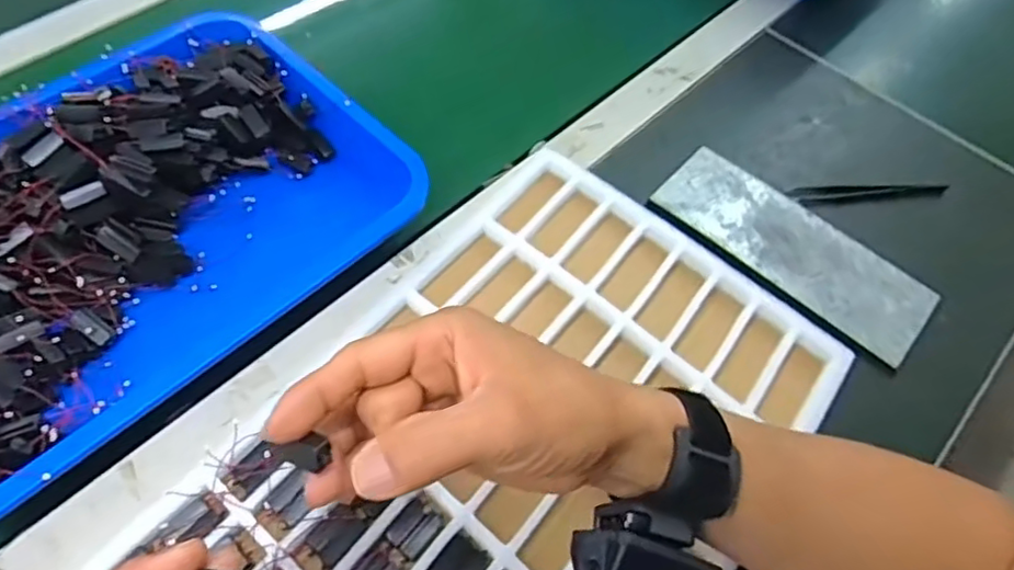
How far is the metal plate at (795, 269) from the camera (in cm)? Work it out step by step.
Edges: (673, 172), (919, 336)
Actual span ≈ 21.9 cm
Span in the image = √((919 − 673)² + (336 − 172)²) = 296 px
Focal length ≈ 660 px
Depth = focal length × actual span / span in the image = 660 × 21.9 / 296 = 48.8 cm
